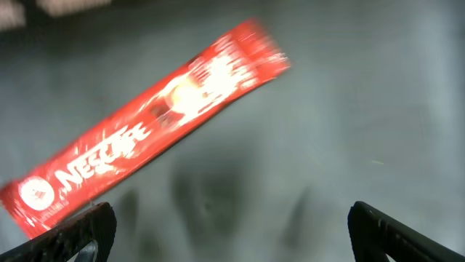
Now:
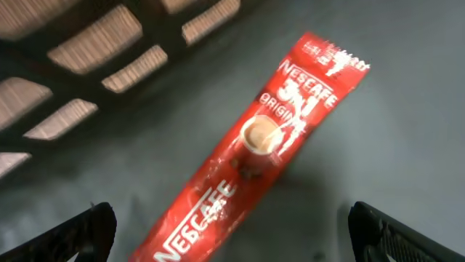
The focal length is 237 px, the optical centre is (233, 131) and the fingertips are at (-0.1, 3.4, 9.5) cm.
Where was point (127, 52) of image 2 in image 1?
out of view
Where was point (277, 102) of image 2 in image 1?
[203, 72]
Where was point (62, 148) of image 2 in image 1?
out of view
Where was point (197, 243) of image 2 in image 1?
[102, 172]
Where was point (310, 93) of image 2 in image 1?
[235, 71]
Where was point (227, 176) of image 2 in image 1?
[145, 120]
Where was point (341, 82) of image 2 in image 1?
[263, 70]
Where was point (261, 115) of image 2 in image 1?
[187, 79]
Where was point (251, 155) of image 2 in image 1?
[169, 109]
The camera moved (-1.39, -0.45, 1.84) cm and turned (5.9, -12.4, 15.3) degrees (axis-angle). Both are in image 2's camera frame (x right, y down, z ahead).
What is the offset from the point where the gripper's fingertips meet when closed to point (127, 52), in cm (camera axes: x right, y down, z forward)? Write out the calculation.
In image 1: out of view, so can't triangulate
Depth ≈ 8.2 cm
Right of the camera = (x - centre x) × depth / focal length = (127 - 233) × 8.2 / 237 = -3.7 cm
Down from the camera = (y - centre y) × depth / focal length = (52 - 131) × 8.2 / 237 = -2.7 cm
From the fingertips = (right, down, depth) - fingertips = (-3.7, -2.7, 8.2) - (-0.1, 3.4, 9.5) = (-3.6, -6.1, -1.3) cm
Between the fingers? no
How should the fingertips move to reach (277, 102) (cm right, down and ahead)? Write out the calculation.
In image 1: (203, 72)
Lens distortion: small
Corrected for the turn = (203, 72) rotated by (-5.9, 12.4, -15.3) degrees = (243, 101)
Parallax in x = 243 - 277 = -34 px
Pixels from centre = 243 - 233 = 10 px
Depth = (focal length × move right - pixels from centre × move ahead) / parallax = (237 × (-1.39) - 10 × 1.84) / (-34) = (-329.43 - 18.4) / (-34) = -347.83 / (-34) = 10.2 cm
Right of the camera = (x - centre x) × depth / focal length = (277 - 233) × 10.2 / 237 = 1.9 cm
Down from the camera = (y - centre y) × depth / focal length = (102 - 131) × 10.2 / 237 = -1.2 cm
From the fingertips = (right, down, depth) - fingertips = (1.9, -1.2, 10.2) - (-0.1, 3.4, 9.5) = (2.0, -4.6, 0.7) cm
Between the fingers? no
